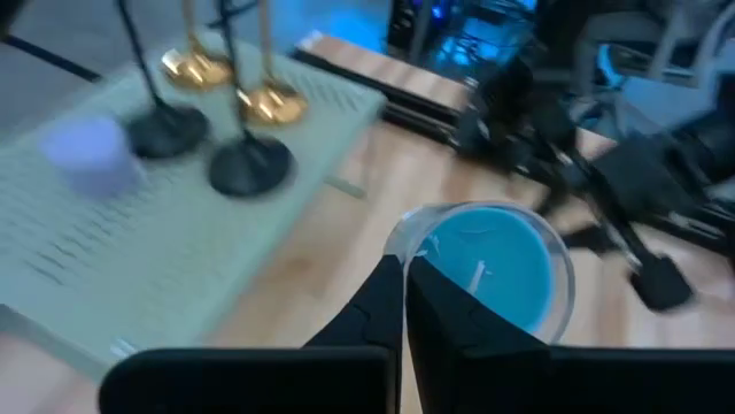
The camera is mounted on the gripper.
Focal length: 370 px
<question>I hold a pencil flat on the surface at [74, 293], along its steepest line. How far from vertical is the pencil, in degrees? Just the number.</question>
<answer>89</answer>
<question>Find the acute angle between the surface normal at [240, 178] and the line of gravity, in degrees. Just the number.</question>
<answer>32</answer>
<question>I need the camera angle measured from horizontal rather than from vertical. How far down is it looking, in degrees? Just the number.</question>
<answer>51</answer>
